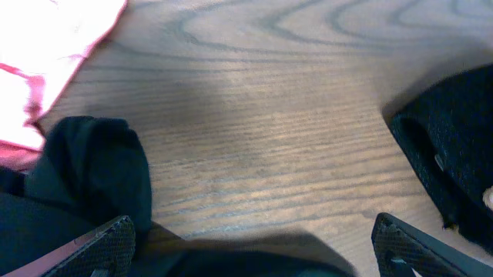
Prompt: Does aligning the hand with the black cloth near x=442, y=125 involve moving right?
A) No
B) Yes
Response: B

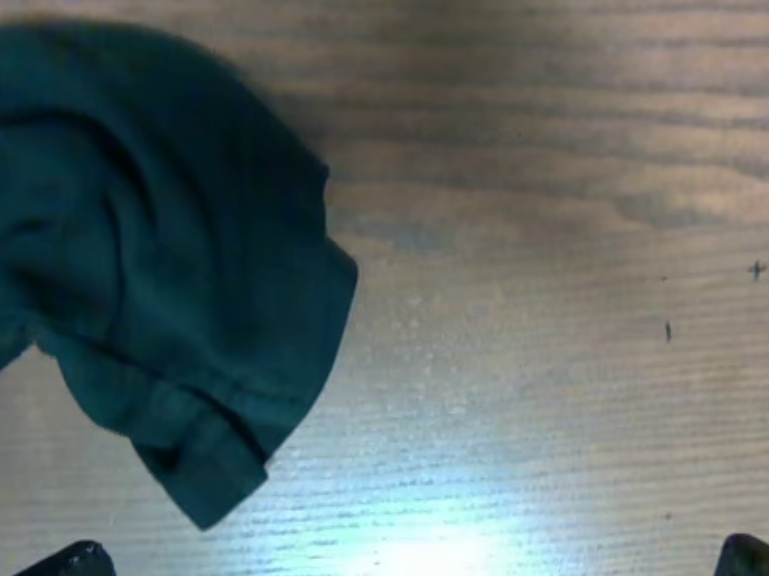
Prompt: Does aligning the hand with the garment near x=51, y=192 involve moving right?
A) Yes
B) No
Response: B

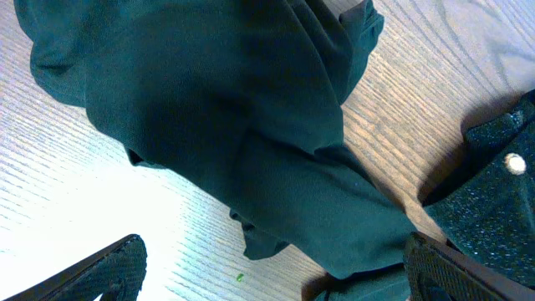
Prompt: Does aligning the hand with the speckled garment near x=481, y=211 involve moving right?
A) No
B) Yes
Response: B

